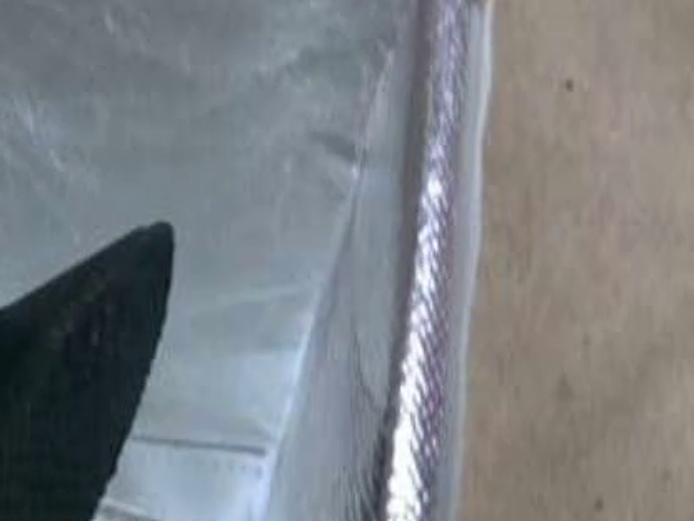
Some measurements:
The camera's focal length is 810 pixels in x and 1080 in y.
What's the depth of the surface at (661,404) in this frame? Around 38.4 cm
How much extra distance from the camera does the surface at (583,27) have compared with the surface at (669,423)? Around 8.7 cm
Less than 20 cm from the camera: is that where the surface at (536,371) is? No
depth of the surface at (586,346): Around 39.0 cm
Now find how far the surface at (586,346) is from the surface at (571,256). Around 3.8 cm
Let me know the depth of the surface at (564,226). Around 41.4 cm
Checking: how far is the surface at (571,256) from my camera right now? Around 40.8 cm
